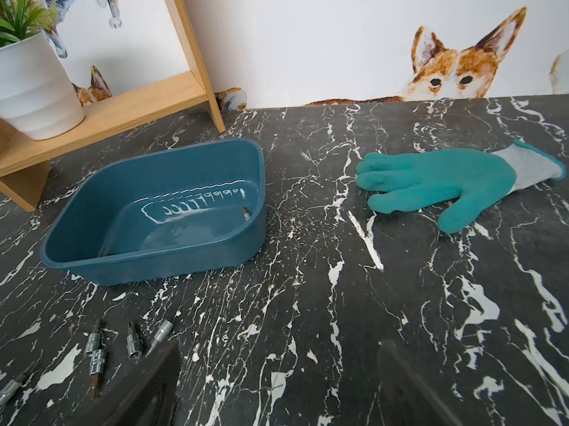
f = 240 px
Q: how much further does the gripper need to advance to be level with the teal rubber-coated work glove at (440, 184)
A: 20.5 centimetres
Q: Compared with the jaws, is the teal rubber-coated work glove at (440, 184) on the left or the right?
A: Right
